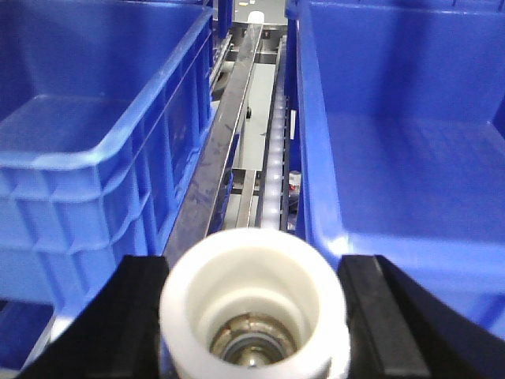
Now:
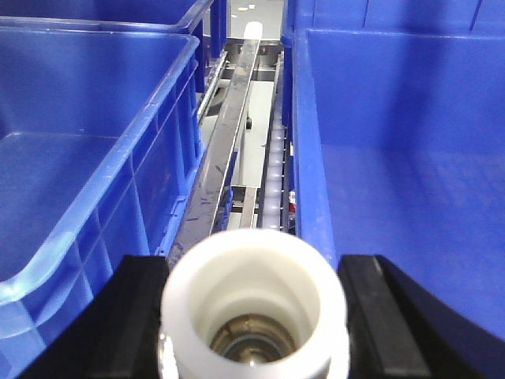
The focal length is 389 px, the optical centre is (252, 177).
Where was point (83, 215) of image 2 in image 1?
[136, 117]
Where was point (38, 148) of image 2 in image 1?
[62, 108]
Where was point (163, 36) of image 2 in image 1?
[180, 6]
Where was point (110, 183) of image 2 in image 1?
[151, 103]
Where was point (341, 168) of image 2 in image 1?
[337, 130]
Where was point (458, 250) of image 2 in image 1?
[438, 193]
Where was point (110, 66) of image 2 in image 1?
[131, 33]
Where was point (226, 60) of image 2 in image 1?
[231, 43]
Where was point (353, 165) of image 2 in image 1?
[348, 127]
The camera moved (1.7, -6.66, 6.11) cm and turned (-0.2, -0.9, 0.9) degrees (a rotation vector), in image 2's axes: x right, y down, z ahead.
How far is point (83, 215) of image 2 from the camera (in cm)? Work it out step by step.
In image 1: (136, 117)
Lens distortion: small
Without the rotation = (136, 117) rotated by (0.2, 0.9, -0.9) degrees = (142, 118)
Disparity in y = 118 − 215 = -97 px
Pixels from centre = 118 − 177 = -59 px
Depth = (focal length × move down − pixels from centre × move ahead) / disparity = (389 × (-6.66) − (-59) × 6.11) / (-97) = (-2590.74 − (-360.49)) / (-97) = -2230.25 / (-97) = 23.0 cm
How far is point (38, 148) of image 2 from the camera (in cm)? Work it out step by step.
In image 1: (62, 108)
Lens distortion: small
Without the rotation = (62, 108) rotated by (0.2, 0.9, -0.9) degrees = (68, 110)
Disparity in y = 110 − 148 = -38 px
Pixels from centre = 110 − 177 = -67 px
Depth = (focal length × move down − pixels from centre × move ahead) / disparity = (389 × (-6.66) − (-67) × 6.11) / (-38) = (-2590.74 − (-409.37)) / (-38) = -2181.37 / (-38) = 57.4 cm
